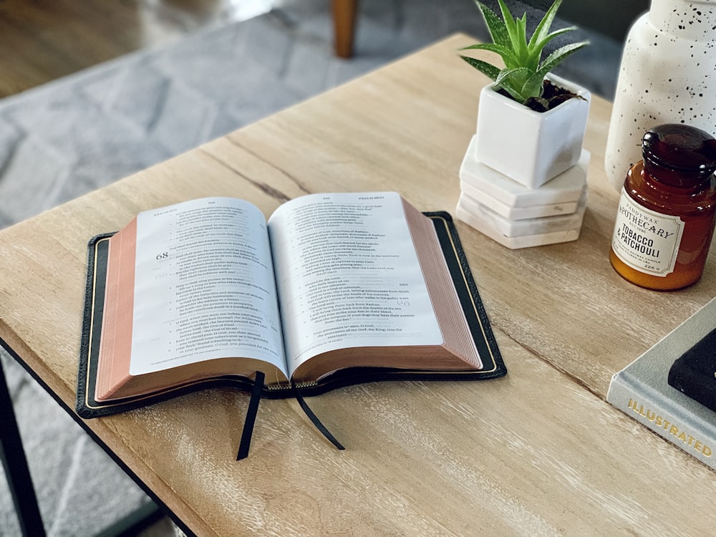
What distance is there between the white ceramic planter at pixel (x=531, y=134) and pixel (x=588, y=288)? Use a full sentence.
Pixel (x=588, y=288) lies at a distance from the white ceramic planter at pixel (x=531, y=134) of about 135 mm.

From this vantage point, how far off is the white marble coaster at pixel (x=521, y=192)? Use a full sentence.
The range from the camera to the white marble coaster at pixel (x=521, y=192) is 1018 mm.

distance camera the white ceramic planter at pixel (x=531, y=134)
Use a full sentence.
The estimated depth of the white ceramic planter at pixel (x=531, y=134) from the camera is 991 mm.

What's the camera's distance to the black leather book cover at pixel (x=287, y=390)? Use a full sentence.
The z-distance from the camera to the black leather book cover at pixel (x=287, y=390) is 919 mm.

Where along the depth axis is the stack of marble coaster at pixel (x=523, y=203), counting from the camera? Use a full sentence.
Looking through the camera, the stack of marble coaster at pixel (x=523, y=203) is about 1021 mm away.

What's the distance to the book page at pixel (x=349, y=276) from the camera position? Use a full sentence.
Judging by eye, the book page at pixel (x=349, y=276) is 955 mm from the camera.

